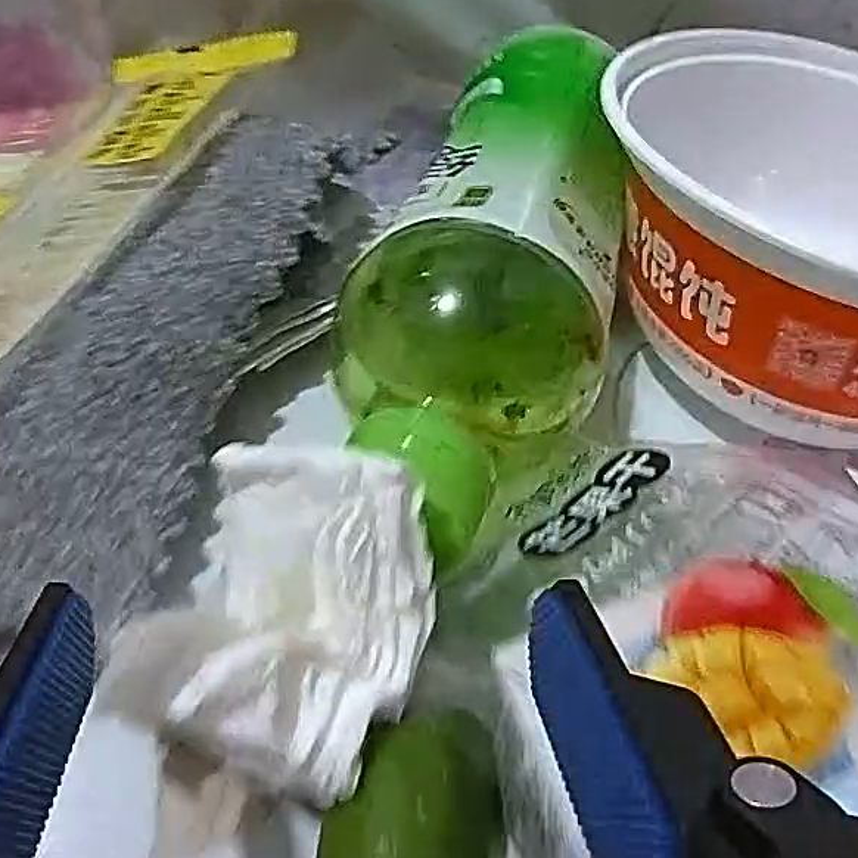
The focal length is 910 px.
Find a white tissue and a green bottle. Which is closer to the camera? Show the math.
White tissue: at (302, 633), depth ≈ 14.9 cm
Green bottle: at (475, 313), depth ≈ 19.8 cm
Depths: 14.9 < 19.8
Answer: white tissue
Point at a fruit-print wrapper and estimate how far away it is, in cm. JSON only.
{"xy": [835, 612], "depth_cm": 13.9}
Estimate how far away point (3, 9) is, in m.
0.367
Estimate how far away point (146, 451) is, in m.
0.204
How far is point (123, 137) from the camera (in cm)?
27.1
